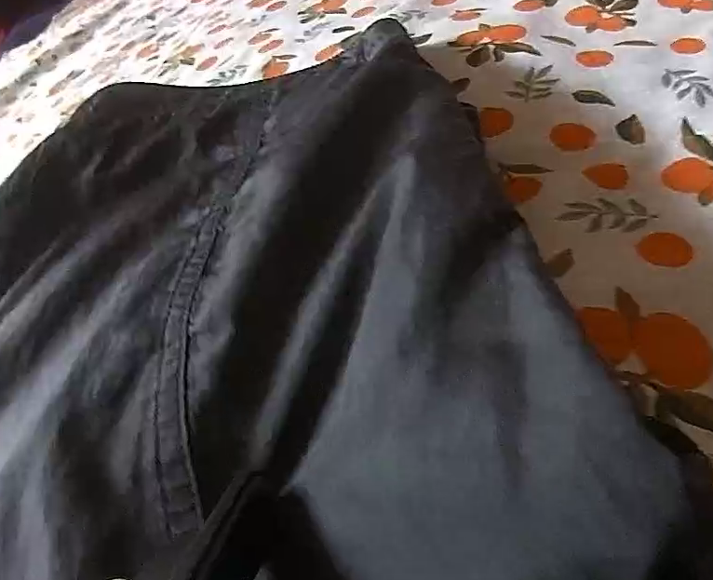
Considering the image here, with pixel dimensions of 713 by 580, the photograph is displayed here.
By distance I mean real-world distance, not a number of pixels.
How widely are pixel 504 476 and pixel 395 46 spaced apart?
0.209 metres

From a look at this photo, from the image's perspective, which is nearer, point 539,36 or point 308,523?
point 308,523

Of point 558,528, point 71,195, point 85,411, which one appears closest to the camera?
point 558,528

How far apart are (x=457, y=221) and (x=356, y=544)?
0.079 m

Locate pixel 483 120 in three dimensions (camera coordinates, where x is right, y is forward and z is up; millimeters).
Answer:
(59, 263, 83)

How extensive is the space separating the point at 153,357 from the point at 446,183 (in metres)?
0.091

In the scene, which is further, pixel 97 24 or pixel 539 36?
pixel 97 24

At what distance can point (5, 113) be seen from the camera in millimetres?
646

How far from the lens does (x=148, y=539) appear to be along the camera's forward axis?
11.3 cm

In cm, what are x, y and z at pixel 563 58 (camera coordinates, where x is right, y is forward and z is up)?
(11.0, 28.3, 13.0)

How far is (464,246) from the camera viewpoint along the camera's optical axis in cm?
13.4

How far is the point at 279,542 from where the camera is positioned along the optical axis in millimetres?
107

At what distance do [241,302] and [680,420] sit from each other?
120 millimetres

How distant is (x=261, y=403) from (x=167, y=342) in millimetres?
34

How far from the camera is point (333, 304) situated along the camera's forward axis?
142mm

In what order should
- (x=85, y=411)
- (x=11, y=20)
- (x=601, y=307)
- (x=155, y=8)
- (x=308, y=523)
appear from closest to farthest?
(x=308, y=523) → (x=85, y=411) → (x=601, y=307) → (x=155, y=8) → (x=11, y=20)

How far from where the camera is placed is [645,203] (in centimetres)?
19.6

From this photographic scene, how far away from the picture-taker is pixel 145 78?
497 millimetres

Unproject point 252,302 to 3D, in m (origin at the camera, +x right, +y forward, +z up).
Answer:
(-0.027, 0.149, -0.003)

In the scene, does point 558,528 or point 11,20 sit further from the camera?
point 11,20

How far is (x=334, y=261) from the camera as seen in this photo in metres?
0.154

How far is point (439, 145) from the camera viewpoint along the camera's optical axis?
17.0cm
